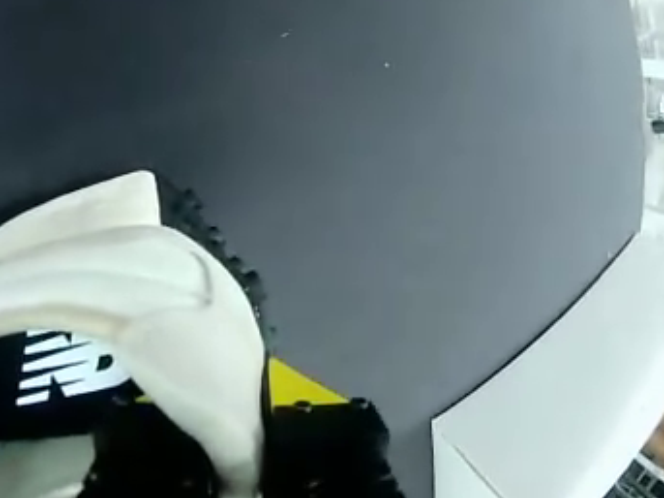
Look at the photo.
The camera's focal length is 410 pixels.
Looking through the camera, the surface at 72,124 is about 6 in away.
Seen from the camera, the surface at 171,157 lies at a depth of 7 in.
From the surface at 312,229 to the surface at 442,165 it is 4 in.
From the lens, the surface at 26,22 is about 5 in away.
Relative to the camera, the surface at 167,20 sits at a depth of 6 in.
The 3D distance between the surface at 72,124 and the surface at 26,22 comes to 2 in.
